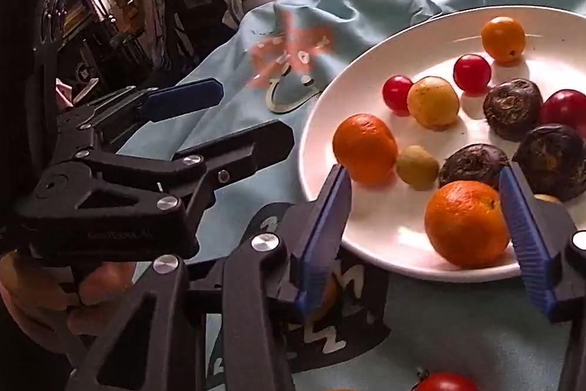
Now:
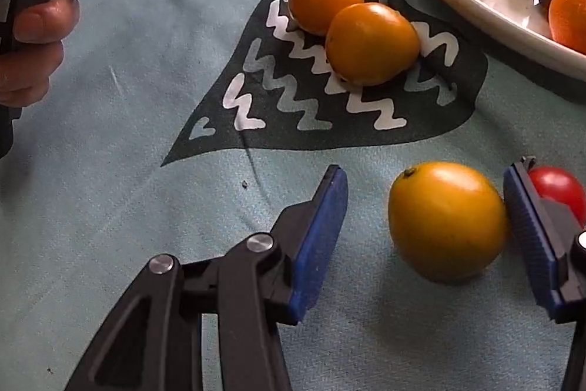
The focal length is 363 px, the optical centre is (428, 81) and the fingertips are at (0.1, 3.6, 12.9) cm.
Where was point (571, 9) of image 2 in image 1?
[439, 228]
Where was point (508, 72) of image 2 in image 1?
[409, 289]
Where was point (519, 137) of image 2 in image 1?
[423, 347]
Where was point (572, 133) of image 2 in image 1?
[470, 333]
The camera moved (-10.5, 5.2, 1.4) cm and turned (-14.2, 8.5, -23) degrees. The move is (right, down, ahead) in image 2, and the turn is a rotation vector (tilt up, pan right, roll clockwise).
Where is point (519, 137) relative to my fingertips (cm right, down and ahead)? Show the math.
In image 1: (423, 347)
Lens distortion: too large to triangulate
Estimated depth ≈ 14.6 cm
Right of the camera ≈ 3.8 cm
Down from the camera ≈ 2.4 cm
From the fingertips = (right, down, depth) − fingertips = (3.8, 2.4, 14.6) − (0.1, 3.6, 12.9) = (3.7, -1.2, 1.7) cm
Between the fingers? no
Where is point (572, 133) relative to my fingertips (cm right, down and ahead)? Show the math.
In image 1: (470, 333)
Lens distortion: too large to triangulate
Estimated depth ≈ 14.7 cm
Right of the camera ≈ 6.3 cm
Down from the camera ≈ 2.3 cm
From the fingertips = (right, down, depth) − fingertips = (6.3, 2.3, 14.7) − (0.1, 3.6, 12.9) = (6.2, -1.3, 1.8) cm
Between the fingers? no
